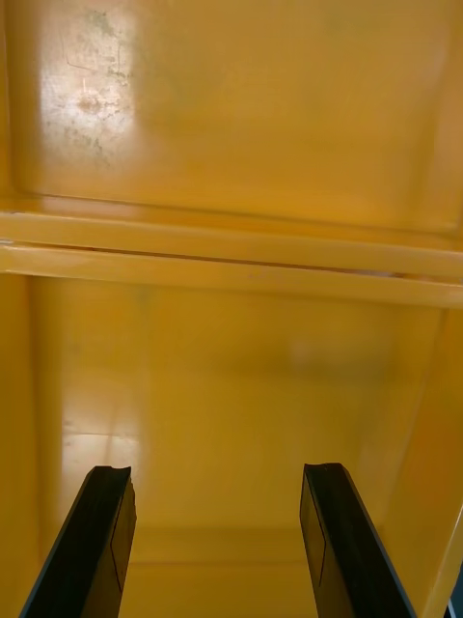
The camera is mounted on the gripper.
From the camera's point of view, is the rims at (232, 256) more than 150 mm away? (Y/N)
Y

How far would I have to move to get from pixel (143, 333) to pixel (80, 319) in a straight line? In mm, please.
44 mm

How far from the camera would you say pixel (116, 154) is? In mm, please.
235 mm

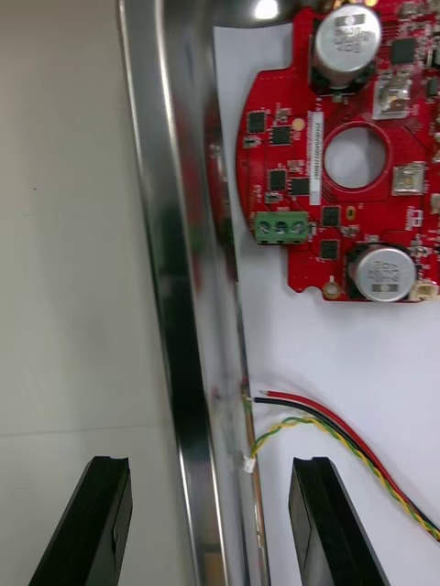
From the camera's point of view, is the table at (64, 228) more than 300 mm away? (Y/N)
N

How far would I have to move to get from the tray at (170, 275) to the table at (64, 228) in a straight line? In mm, please.
54 mm

How far from the camera would you say pixel (138, 126) is? In mm, please.
91 mm

